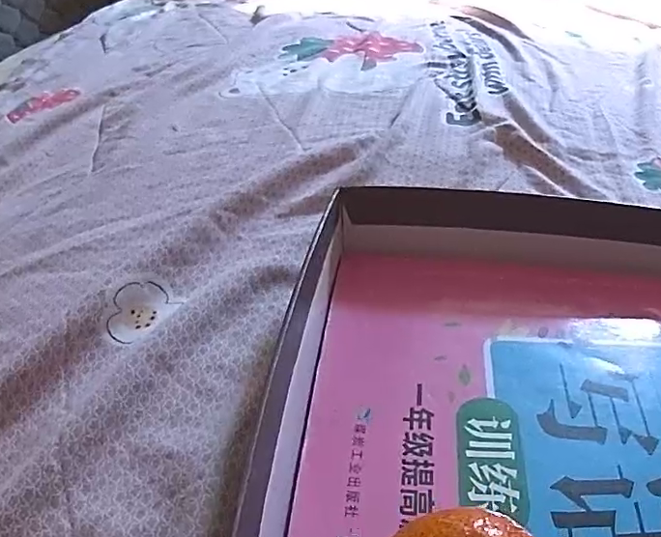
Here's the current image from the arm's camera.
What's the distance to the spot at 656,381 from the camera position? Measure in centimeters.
18.2 cm
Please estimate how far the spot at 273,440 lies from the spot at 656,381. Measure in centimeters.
13.2 cm
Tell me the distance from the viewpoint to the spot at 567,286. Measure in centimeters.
22.9 cm
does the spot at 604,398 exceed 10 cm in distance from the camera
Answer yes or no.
yes
